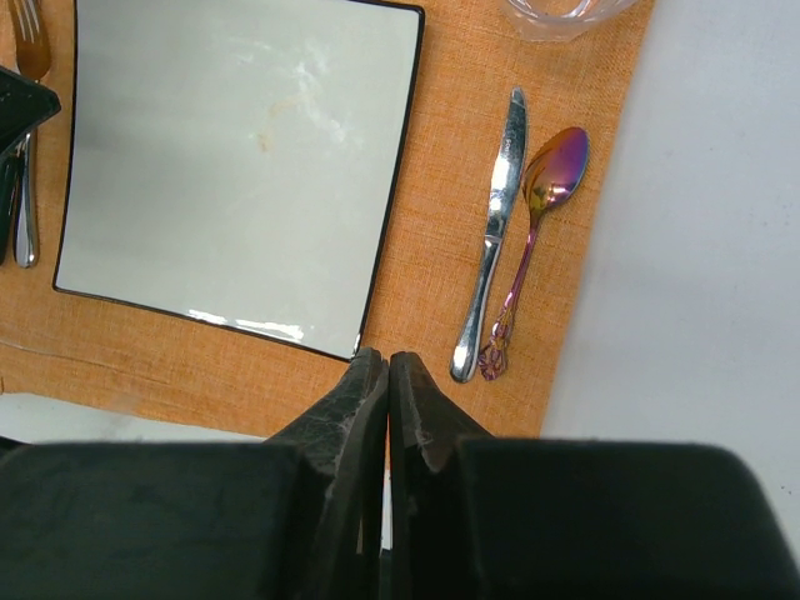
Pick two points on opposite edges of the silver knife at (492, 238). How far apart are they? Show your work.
Physical span: about 18.4 cm
Edges: (461, 382), (524, 96)
Span in pixels = sqrt((524 - 461)^2 + (382 - 96)^2) = 293 px
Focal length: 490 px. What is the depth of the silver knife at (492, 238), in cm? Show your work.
Depth = focal length * physical span / span in pixels = 490 * 18.4 / 293 = 30.8 cm
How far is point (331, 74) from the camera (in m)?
0.303
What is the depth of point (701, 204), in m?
0.298
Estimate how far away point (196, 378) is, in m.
0.353
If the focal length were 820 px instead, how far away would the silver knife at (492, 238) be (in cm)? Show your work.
Depth = focal length * physical span / span in pixels = 820 * 18.4 / 293 = 51.5 cm
